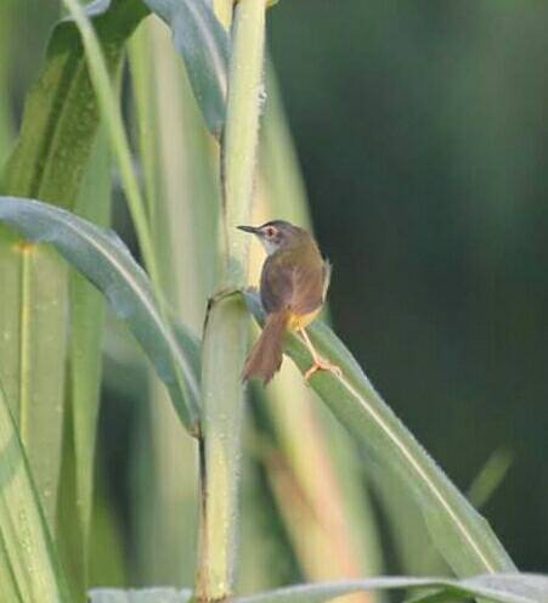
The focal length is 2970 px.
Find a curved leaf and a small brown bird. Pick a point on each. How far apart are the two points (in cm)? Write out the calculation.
Curved leaf: pixel (399, 454), depth: about 169.5 cm
Small brown bird: pixel (288, 296), depth: about 186.0 cm
Difference in the image plane: about 11.0 cm
Depth difference = 186.0 - 169.5 = 16.5 cm
Total distance = sqrt(difference in the image plane^2 + depth difference^2) = sqrt(11.0^2 + 16.5^2) = 19.8 cm
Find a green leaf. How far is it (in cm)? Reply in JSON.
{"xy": [83, 384], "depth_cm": 188.8}
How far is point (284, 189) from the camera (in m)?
2.335
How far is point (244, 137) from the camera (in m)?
1.661
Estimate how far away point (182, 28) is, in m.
1.811
